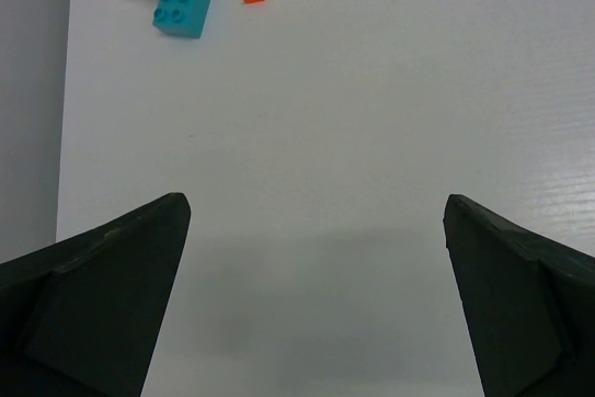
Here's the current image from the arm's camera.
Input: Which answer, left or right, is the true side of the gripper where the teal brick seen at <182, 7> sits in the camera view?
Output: Left
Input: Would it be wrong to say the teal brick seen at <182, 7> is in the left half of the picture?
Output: No
